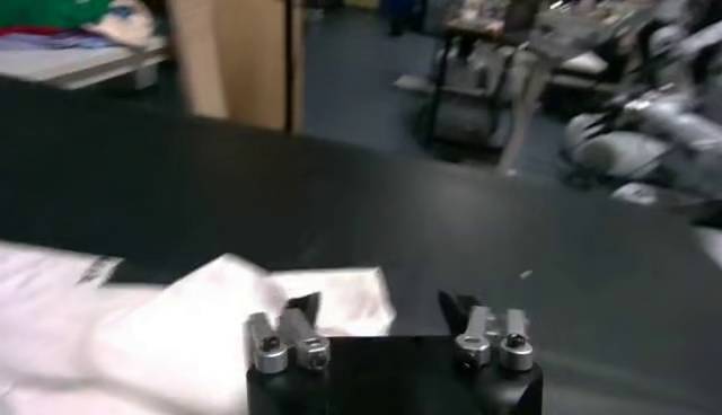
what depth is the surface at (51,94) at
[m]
0.638 meters

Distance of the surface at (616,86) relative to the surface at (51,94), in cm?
400.7 centimeters

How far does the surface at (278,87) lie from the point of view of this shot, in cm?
194.5 centimeters

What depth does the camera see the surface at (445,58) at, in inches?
82.1 inches

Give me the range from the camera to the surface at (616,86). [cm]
331.6 centimeters

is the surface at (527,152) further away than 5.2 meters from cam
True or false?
False

